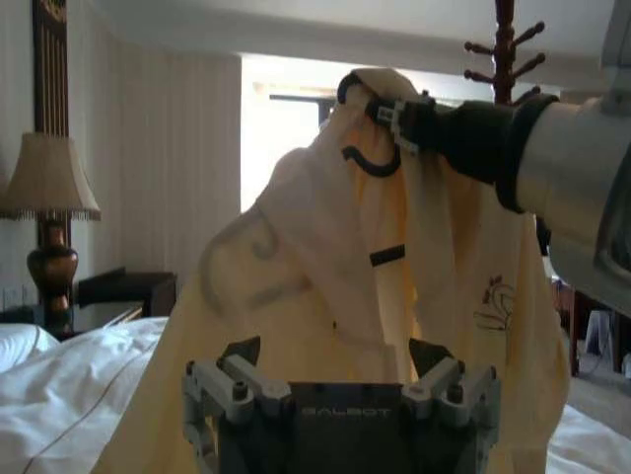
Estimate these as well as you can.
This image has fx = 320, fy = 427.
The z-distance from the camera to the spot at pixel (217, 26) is 3.16 m.
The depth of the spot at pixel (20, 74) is 1.79 m.
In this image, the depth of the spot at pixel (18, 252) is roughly 1.74 m.
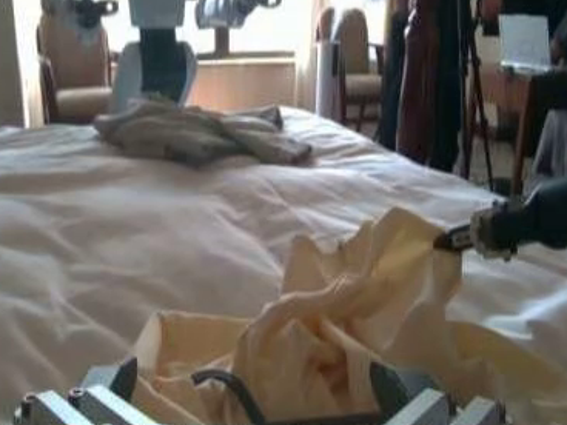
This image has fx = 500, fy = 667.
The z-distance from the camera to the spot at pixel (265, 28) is 4.78 m.
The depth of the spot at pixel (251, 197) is 0.88 m.
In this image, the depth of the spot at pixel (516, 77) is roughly 3.31 m.
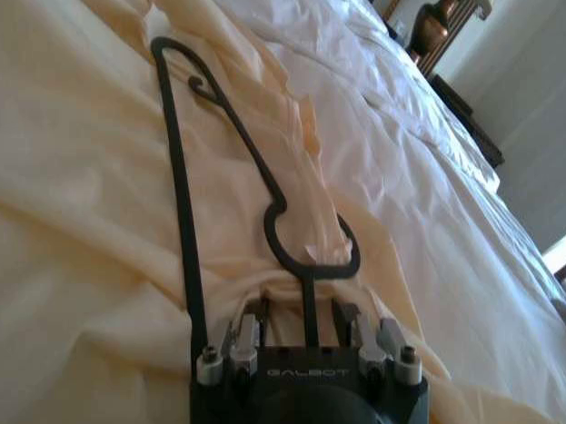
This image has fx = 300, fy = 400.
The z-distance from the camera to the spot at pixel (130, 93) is 0.22 m.
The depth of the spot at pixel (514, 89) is 2.68 m.
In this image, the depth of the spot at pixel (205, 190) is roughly 0.22 m.
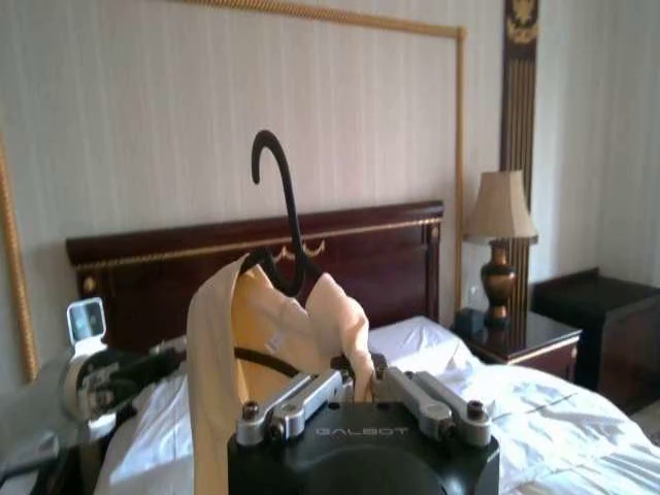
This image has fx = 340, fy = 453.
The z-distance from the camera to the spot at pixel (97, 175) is 1.47 m.
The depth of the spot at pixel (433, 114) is 2.10 m.
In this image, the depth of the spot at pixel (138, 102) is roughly 1.49 m.
